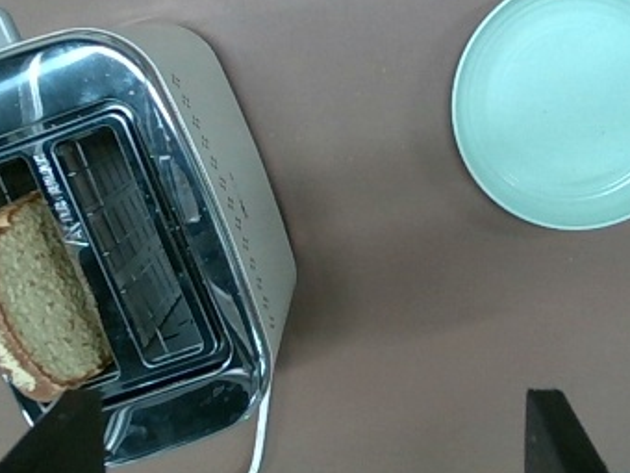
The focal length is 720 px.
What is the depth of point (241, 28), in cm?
55.7
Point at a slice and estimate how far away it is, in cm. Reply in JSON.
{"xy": [28, 301], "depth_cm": 37.8}
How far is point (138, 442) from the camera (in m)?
0.420
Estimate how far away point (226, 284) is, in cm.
40.3
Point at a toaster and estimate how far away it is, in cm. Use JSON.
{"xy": [119, 123], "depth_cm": 38.5}
